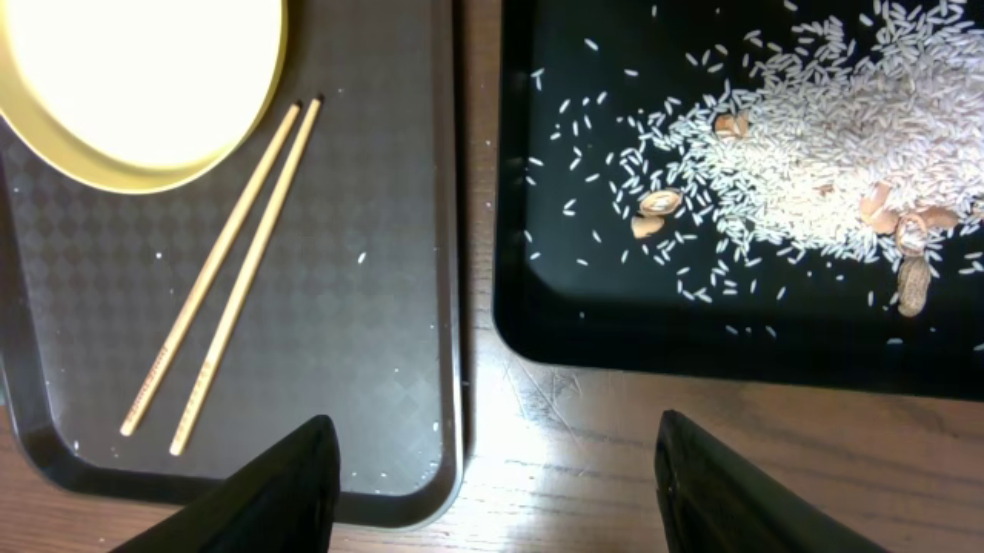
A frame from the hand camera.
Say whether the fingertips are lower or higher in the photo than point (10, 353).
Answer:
lower
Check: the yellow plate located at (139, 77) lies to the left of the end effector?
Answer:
yes
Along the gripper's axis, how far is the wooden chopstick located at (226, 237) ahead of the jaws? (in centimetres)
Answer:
~19.5 cm
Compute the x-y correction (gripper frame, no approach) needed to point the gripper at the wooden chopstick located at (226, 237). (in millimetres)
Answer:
left: 151 mm; down: 28 mm
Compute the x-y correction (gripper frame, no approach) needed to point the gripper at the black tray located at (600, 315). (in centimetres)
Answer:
right: 5.8 cm; down: 5.6 cm
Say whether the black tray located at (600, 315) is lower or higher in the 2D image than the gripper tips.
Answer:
higher
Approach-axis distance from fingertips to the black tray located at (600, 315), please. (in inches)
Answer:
~6.1 in
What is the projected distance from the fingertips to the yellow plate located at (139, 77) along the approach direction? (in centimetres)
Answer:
~22.1 cm
